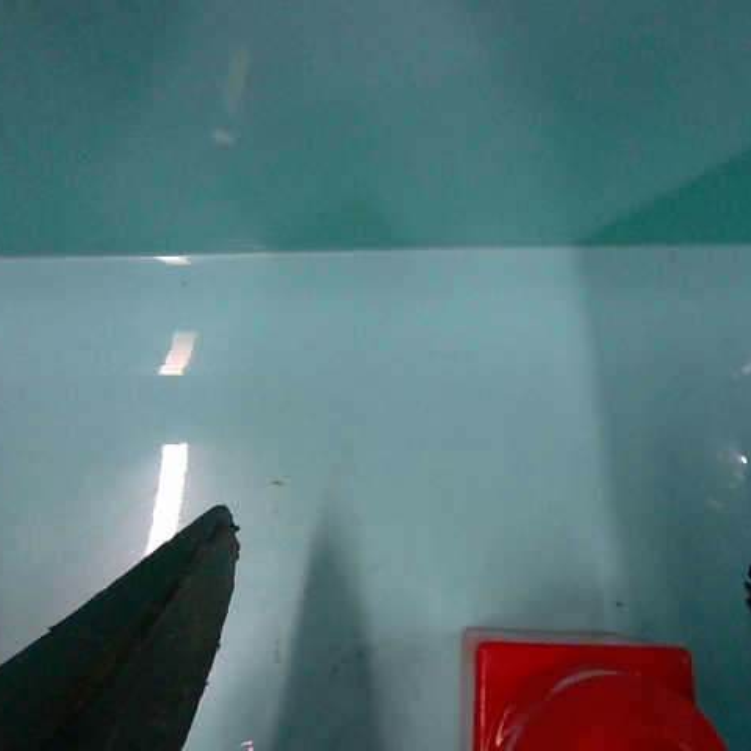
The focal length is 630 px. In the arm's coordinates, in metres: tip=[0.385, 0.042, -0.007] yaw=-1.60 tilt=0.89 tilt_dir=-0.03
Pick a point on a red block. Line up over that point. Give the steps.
Red block: at (585, 698)
Going straight down, the gripper lands at: (481, 550)
Offset right in the image ≈ 0.009 m
Offset up in the image ≈ -0.023 m
Image right, in the arm's axes = (cos(yaw), sin(yaw)) = (cos(-1.60), sin(-1.60)) = (-0.029, -1.000)
Image up, in the arm's axes = (-sin(yaw), cos(yaw)) = (1.000, -0.029)
Move = offset right * image right + offset up * image up = 0.009 * (-0.029, -1.000) + (-0.023) * (1.000, -0.029) = (-0.023, -0.008) m
Goal = tip + move = (0.385, 0.042) + (-0.023, -0.008) = (0.362, 0.034) m
Length of the move = sqrt((-0.023)^2 + (-0.008)^2) = 0.024 m
Lined up already (within 0.02 m)? 0.024 >= 0.02, so no
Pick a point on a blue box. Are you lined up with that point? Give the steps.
Blue box: at (399, 393)
Going straight down, the gripper lands at: (481, 550)
Offset right in the image ≈ -0.017 m
Offset up in the image ≈ 0.033 m
Image right, in the arm's axes = (cos(yaw), sin(yaw)) = (cos(-1.60), sin(-1.60)) = (-0.029, -1.000)
Image up, in the arm's axes = (-sin(yaw), cos(yaw)) = (1.000, -0.029)
Move = offset right * image right + offset up * image up = -0.017 * (-0.029, -1.000) + 0.033 * (1.000, -0.029) = (0.033, 0.016) m
Goal = tip + move = (0.385, 0.042) + (0.033, 0.016) = (0.418, 0.058) m
Length of the move = sqrt(0.033^2 + 0.016^2) = 0.037 m
Lined up (within 0.02 m)? 0.037 >= 0.02, so no
